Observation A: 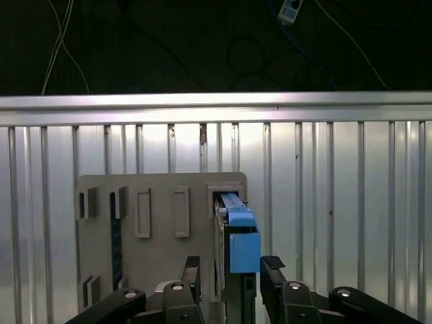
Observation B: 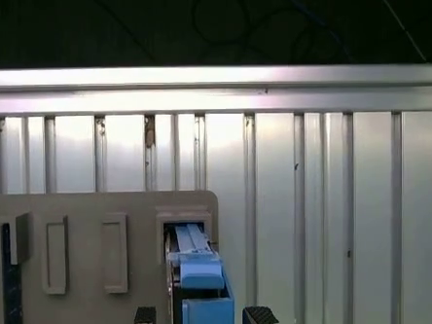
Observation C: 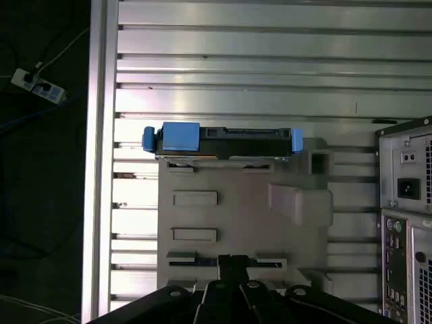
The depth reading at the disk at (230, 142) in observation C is 198 mm.
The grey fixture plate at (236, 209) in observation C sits 341 mm from the camera.
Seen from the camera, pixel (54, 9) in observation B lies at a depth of 1108 mm.
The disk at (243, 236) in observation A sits 177 mm from the camera.
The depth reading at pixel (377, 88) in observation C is 359 mm.
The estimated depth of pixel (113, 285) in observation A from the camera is 304 mm.
